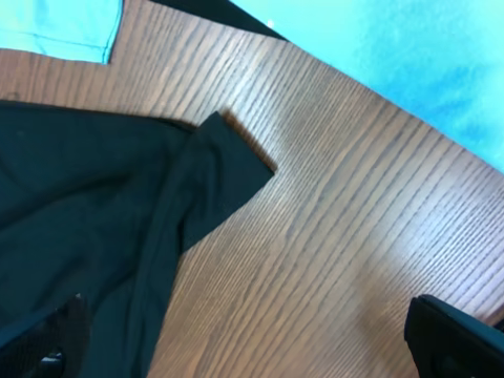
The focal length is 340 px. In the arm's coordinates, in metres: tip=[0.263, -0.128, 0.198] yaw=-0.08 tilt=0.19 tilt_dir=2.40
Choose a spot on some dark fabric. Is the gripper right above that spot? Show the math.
Dark fabric: at (240, 20)
Where the gripper would land: (286, 155)
Error right in the picture: about -0.040 m
Error up in the picture: about 0.105 m
Picture right, in the arm's axes = (cos(yaw), sin(yaw)) = (cos(-0.08), sin(-0.08)) = (0.997, -0.080)
Picture up, in the arm's axes = (-sin(yaw), cos(yaw)) = (0.080, 0.997)
Move = error right * picture right + error up * picture up = -0.040 * (0.997, -0.080) + 0.105 * (0.080, 0.997) = (-0.031, 0.108) m
Goal = tip + move = (0.263, -0.128) + (-0.031, 0.108) = (0.232, -0.020) m
Distance to move = sqrt((-0.031)^2 + 0.108^2) = 0.112 m
Lined up (within 0.02 m)? 0.112 >= 0.02, so no
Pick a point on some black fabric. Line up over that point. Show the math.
Black fabric: at (69, 195)
Where the gripper would land: (286, 155)
Error right in the picture: about -0.214 m
Error up in the picture: about -0.050 m
Picture right, in the arm's axes = (cos(yaw), sin(yaw)) = (cos(-0.08), sin(-0.08)) = (0.997, -0.080)
Picture up, in the arm's axes = (-sin(yaw), cos(yaw)) = (0.080, 0.997)
Move = error right * picture right + error up * picture up = -0.214 * (0.997, -0.080) + (-0.050) * (0.080, 0.997) = (-0.217, -0.033) m
Goal = tip + move = (0.263, -0.128) + (-0.217, -0.033) = (0.046, -0.161) m
Distance to move = sqrt((-0.217)^2 + (-0.033)^2) = 0.219 m
Lined up already (within 0.02 m)? 0.219 >= 0.02, so no
